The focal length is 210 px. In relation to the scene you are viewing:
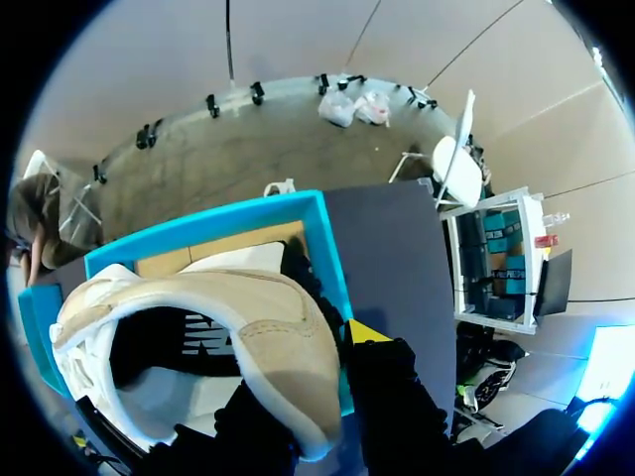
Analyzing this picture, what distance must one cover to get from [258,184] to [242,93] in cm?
77.1

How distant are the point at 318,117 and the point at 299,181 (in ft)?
1.75

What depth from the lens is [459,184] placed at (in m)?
0.95

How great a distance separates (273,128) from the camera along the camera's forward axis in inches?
46.35

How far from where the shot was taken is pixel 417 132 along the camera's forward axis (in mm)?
1495

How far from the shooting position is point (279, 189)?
3.528 feet

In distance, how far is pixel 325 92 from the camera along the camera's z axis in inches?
49.79

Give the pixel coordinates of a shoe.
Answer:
(283, 342)

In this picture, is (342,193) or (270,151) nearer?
(342,193)

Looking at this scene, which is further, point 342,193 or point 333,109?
point 333,109

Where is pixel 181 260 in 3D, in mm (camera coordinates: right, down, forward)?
(-265, 29, 298)

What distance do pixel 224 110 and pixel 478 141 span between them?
7.612ft

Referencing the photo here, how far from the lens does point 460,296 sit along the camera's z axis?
1.27m

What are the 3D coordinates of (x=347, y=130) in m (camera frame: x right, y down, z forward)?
(0.113, -0.799, 1.316)

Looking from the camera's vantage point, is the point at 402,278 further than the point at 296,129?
No

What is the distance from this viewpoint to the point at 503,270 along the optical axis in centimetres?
94.8

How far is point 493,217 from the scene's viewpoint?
989 millimetres

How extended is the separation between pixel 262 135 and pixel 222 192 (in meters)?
0.45
